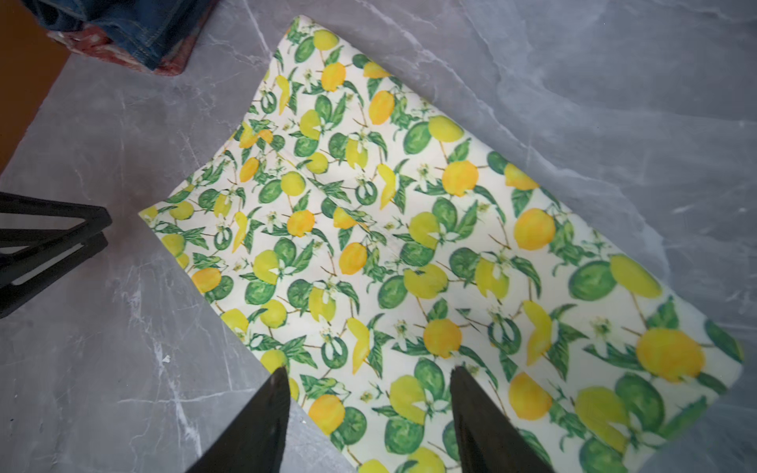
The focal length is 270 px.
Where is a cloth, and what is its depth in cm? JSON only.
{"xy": [382, 257], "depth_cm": 19.2}
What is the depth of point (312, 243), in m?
0.21
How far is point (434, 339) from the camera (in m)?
0.17
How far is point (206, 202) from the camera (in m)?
0.25
